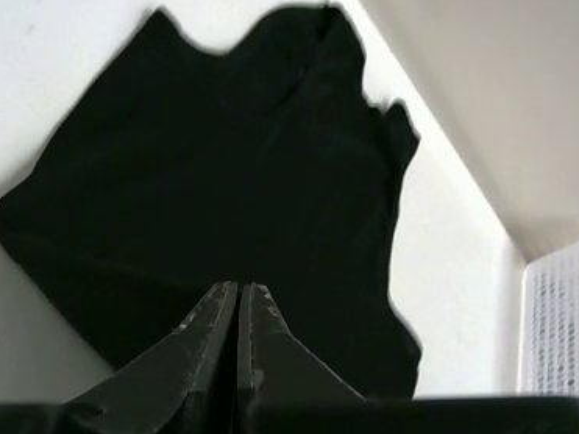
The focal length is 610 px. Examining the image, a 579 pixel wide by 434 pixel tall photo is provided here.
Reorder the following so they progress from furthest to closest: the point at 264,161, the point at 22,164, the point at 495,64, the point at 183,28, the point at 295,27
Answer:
1. the point at 495,64
2. the point at 295,27
3. the point at 264,161
4. the point at 183,28
5. the point at 22,164

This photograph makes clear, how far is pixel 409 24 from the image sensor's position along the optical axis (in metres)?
0.730

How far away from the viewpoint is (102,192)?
1.171 ft

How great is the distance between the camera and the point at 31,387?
30.2 centimetres

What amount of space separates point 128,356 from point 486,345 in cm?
55.1

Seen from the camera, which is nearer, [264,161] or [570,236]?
[264,161]

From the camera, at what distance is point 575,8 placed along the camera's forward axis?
2.168 ft

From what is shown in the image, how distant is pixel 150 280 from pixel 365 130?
315 millimetres

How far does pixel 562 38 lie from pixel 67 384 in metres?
0.631

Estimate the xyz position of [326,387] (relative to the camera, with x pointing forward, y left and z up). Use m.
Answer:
(0.083, -0.005, -0.023)

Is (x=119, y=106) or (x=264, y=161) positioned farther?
(x=264, y=161)

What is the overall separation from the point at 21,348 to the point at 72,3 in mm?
211

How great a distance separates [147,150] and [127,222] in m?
0.052

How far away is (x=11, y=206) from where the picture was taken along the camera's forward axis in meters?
0.310

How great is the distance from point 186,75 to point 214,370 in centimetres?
35.9

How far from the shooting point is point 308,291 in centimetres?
49.4

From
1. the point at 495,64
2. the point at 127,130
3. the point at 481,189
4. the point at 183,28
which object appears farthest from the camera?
the point at 481,189

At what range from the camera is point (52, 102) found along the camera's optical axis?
0.346 meters

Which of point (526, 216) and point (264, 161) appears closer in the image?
point (264, 161)

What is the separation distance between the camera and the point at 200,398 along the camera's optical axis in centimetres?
7.9

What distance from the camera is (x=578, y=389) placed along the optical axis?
0.751m

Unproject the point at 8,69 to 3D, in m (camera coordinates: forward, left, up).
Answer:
(0.328, 0.155, 0.081)

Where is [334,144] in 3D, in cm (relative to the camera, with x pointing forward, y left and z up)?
(55.5, -4.0, 6.5)
